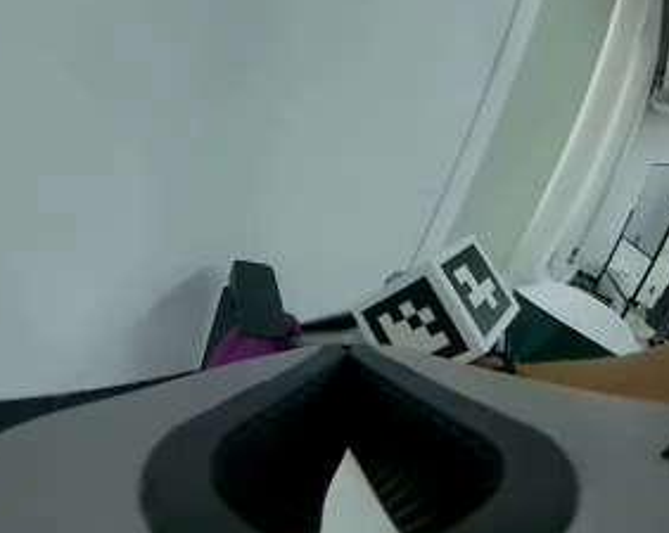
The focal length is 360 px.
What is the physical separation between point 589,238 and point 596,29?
3.275 metres

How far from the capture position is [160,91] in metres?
0.231

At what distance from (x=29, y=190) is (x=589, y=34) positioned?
206.6 centimetres

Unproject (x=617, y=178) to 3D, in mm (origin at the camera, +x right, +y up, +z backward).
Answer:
(3399, 877, -3517)

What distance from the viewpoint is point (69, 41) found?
0.564 ft

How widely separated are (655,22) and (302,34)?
3.370 m

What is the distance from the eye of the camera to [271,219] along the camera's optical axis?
381 mm

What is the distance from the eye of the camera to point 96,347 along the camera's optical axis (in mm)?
325

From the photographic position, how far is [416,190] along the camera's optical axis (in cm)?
54.0

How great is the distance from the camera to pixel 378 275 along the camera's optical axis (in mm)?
608

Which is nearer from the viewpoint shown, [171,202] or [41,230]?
[41,230]

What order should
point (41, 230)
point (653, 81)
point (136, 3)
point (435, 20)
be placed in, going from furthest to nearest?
point (653, 81), point (435, 20), point (41, 230), point (136, 3)

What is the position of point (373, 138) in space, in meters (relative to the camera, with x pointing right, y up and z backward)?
(0.048, 0.154, -0.412)

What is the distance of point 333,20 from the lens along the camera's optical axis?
0.282 meters

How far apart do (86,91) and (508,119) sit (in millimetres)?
1199

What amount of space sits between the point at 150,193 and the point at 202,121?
74 millimetres

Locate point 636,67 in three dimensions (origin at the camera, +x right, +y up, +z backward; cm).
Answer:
(236.8, 139.5, -195.4)

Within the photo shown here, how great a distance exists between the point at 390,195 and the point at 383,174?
0.153ft

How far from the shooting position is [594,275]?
393.8 centimetres

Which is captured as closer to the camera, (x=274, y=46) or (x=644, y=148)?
(x=274, y=46)

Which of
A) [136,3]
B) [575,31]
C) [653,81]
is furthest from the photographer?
[653,81]

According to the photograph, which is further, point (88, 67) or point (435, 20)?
point (435, 20)

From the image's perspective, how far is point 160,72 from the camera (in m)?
0.223
